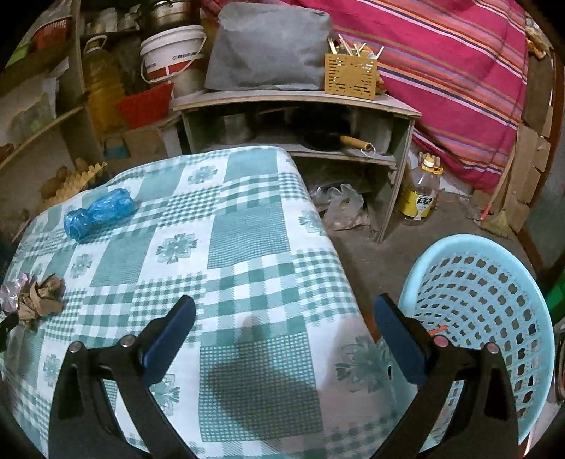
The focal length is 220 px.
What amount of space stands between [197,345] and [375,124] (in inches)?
29.72

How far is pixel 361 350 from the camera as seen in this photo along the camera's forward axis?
130 millimetres

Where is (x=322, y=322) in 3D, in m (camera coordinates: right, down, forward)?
(0.029, 0.067, 0.150)

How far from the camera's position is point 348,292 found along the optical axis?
0.172 meters

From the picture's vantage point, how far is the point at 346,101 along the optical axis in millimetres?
507

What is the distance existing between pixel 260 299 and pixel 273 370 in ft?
0.195

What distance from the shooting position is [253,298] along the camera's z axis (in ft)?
0.559

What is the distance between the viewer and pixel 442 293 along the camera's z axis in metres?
0.231

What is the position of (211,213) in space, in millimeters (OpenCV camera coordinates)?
(-87, -22, 252)

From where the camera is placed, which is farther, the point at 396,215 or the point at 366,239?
the point at 396,215

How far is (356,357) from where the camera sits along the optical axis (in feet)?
0.414

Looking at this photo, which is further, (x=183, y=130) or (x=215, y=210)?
(x=183, y=130)

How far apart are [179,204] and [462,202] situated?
1.563 meters

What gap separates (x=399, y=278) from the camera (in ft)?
2.421

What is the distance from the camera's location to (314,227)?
0.226 meters

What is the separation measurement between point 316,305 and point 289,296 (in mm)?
23

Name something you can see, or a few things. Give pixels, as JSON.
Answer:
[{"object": "blue basket", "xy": [494, 279]}]
